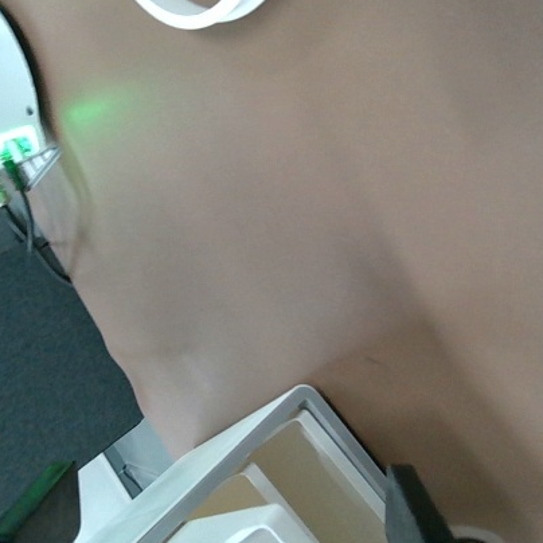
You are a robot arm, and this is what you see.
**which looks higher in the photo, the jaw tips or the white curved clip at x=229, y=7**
the white curved clip at x=229, y=7

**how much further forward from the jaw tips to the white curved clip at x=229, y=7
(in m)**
0.137 meters

